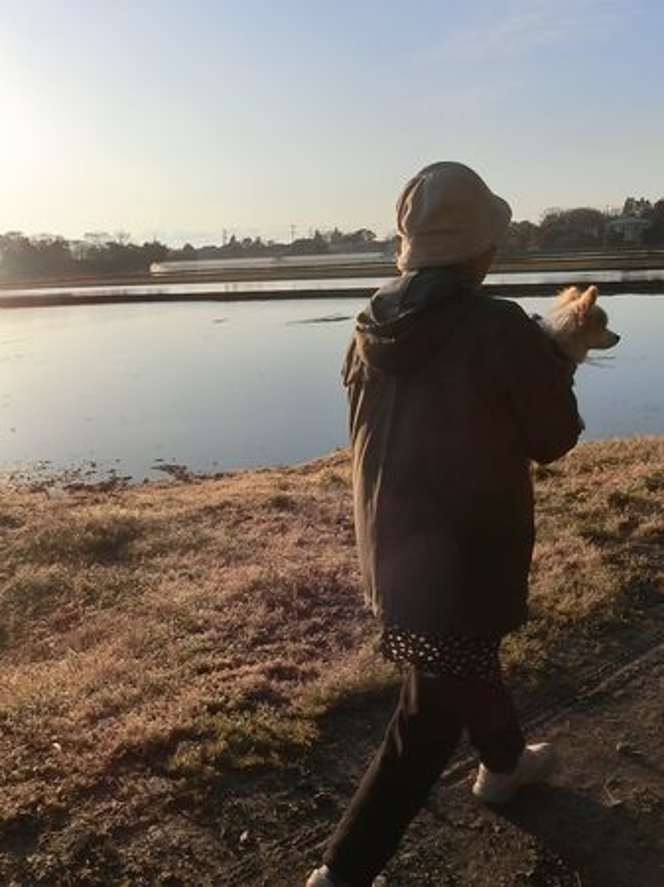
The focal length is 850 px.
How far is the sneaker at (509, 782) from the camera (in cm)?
226.3
